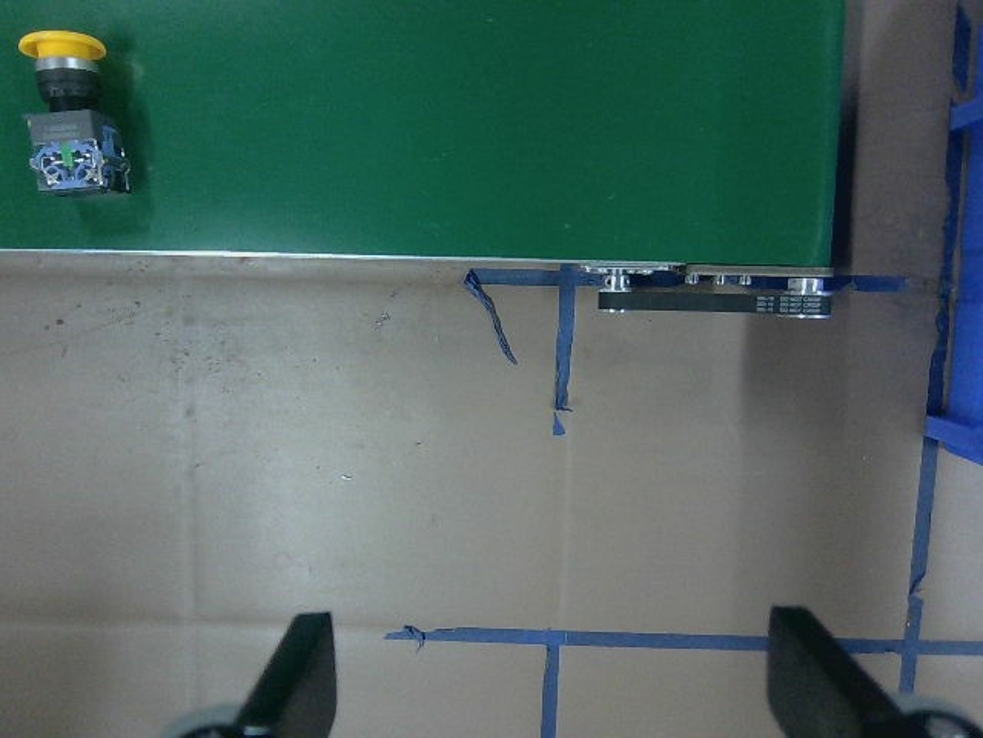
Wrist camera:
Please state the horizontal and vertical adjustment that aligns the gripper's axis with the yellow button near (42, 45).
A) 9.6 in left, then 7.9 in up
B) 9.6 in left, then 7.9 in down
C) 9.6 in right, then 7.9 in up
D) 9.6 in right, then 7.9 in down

A

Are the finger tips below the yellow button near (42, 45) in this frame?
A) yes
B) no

A

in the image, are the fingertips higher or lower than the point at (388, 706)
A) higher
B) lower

A

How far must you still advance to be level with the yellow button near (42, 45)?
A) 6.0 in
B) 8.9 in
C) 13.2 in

B

